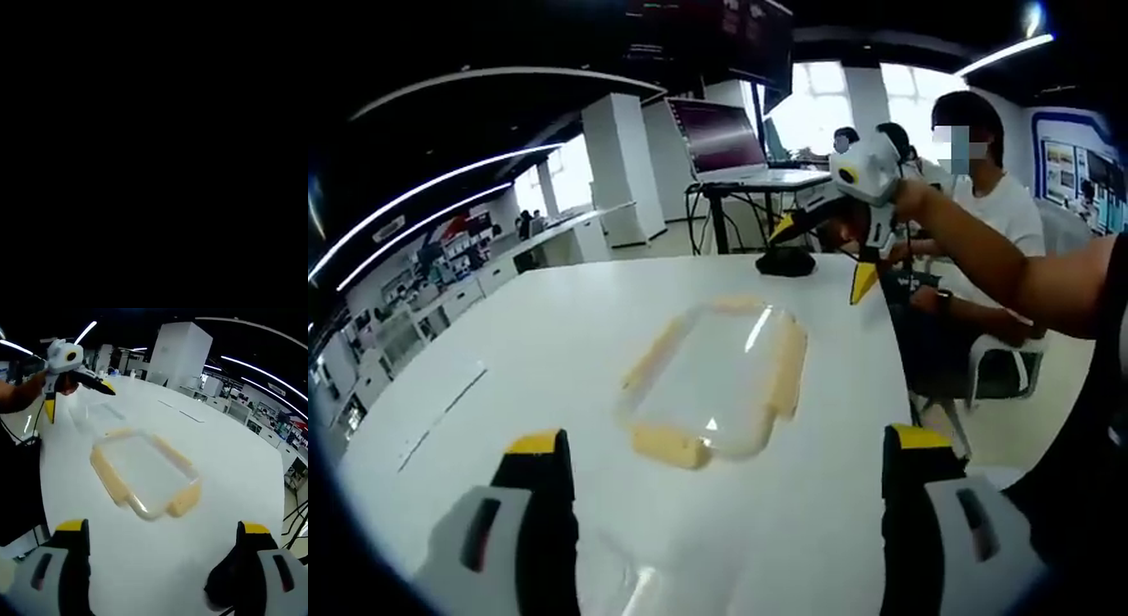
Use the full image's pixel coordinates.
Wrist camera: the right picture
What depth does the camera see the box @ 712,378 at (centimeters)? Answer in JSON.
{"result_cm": 25.1}

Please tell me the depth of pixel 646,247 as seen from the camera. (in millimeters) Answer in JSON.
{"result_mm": 3714}

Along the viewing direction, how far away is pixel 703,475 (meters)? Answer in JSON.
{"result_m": 0.166}

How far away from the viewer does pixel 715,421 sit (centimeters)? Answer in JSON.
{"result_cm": 20.6}

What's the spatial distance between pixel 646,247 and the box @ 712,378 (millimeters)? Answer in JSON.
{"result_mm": 3750}

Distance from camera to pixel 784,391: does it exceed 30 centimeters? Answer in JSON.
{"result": false}

